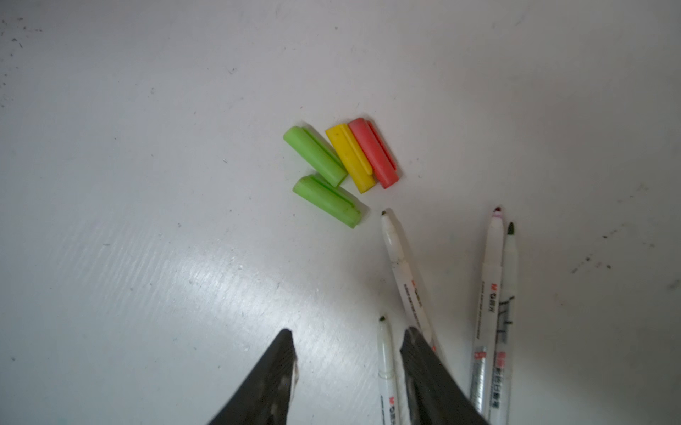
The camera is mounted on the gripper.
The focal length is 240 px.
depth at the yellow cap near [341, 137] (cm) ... 13.8
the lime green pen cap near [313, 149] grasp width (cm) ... 1.6
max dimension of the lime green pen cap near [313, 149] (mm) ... 41
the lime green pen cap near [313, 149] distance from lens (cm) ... 14.1
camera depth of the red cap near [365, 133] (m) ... 0.138
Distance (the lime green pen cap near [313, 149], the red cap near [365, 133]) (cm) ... 3.2
